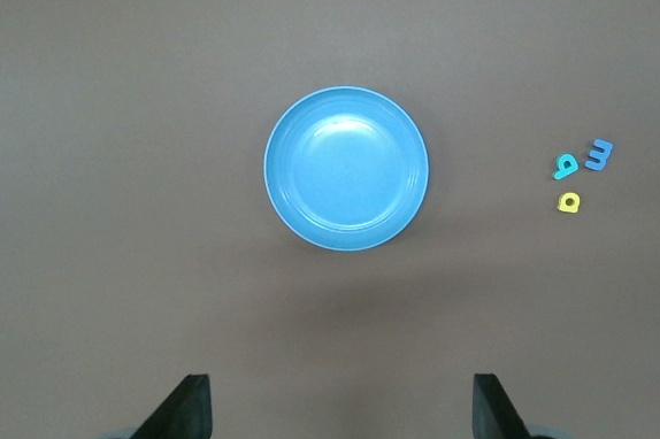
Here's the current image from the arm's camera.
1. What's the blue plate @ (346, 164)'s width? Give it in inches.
7.7 inches.
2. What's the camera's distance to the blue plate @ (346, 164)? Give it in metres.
0.547 metres.
